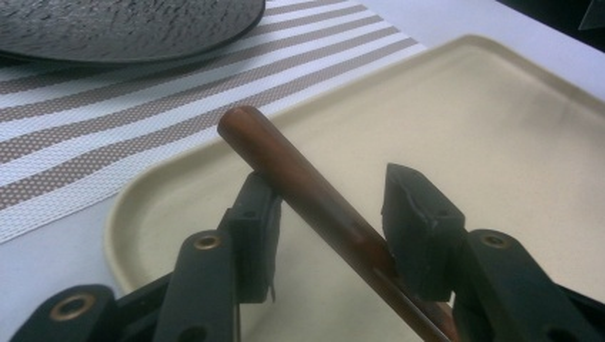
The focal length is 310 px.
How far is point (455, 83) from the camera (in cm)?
26.1
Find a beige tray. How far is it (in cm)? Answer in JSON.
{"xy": [463, 114], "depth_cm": 23.4}
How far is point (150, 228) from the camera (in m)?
0.124
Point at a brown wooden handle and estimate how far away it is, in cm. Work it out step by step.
Location: (248, 131)
Endpoints: (326, 240), (356, 211)
Apparent span = sqrt((356 - 326)^2 + (240 - 211)^2) = 42 px
Physical span ≈ 1.2 cm
Distance from the camera = focal length * physical span / apparent span = 310 * 1.2 / 42 = 8.9 cm
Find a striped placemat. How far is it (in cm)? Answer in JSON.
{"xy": [94, 123], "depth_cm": 15.3}
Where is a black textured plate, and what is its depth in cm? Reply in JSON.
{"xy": [84, 32], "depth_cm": 18.1}
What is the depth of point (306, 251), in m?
0.134
